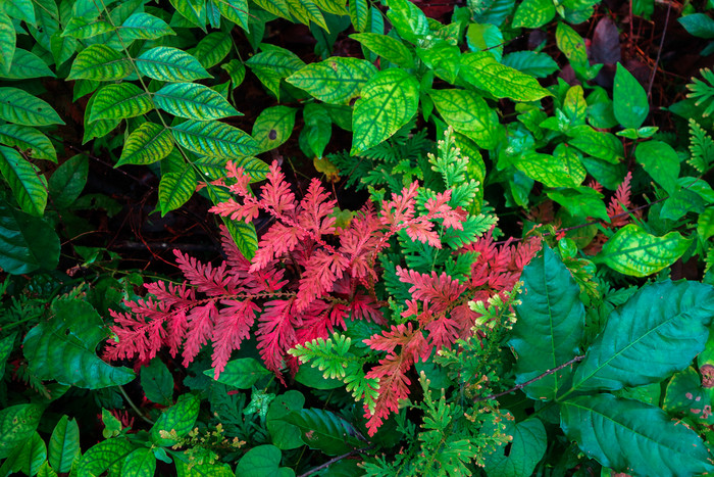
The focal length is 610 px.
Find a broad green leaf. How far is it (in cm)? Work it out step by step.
Position in the image: (546, 325)
Endpoints: (542, 398), (552, 251)
Apparent span = √((552 - 542)² + (398 - 251)²) = 147 px
True span ≈ 10.5 cm
Depth = focal length × true span / apparent span = 610 × 10.5 / 147 = 43.6 cm
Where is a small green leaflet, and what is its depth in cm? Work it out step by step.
Position in the image: (334, 79)
Endpoints: (288, 82), (376, 72)
Apparent span = √((376 - 288)² + (82 - 72)²) = 89 px
True span ≈ 7.6 cm
Depth = focal length × true span / apparent span = 610 × 7.6 / 89 = 52.1 cm
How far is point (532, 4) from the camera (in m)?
0.633
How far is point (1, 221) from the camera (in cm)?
52.1
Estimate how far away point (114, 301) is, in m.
0.531
